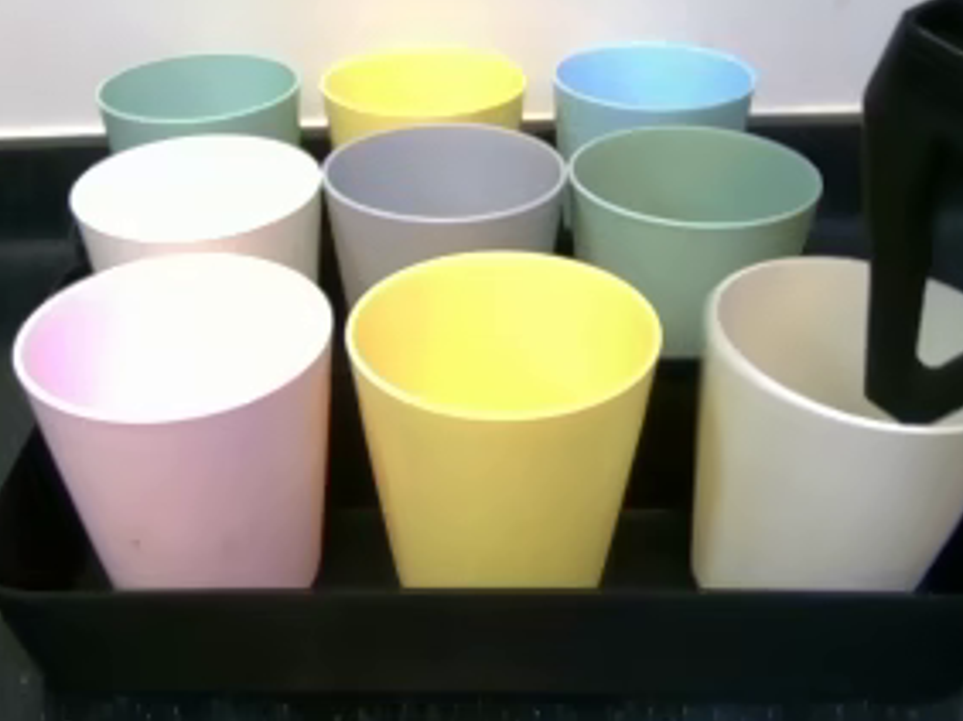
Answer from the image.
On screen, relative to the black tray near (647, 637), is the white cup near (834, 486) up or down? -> up
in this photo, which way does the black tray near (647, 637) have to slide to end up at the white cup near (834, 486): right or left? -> right
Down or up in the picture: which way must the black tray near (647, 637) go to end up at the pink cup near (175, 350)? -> up
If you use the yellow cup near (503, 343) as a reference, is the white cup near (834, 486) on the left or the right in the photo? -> right
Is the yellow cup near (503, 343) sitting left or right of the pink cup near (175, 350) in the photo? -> right
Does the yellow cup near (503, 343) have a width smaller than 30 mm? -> nope
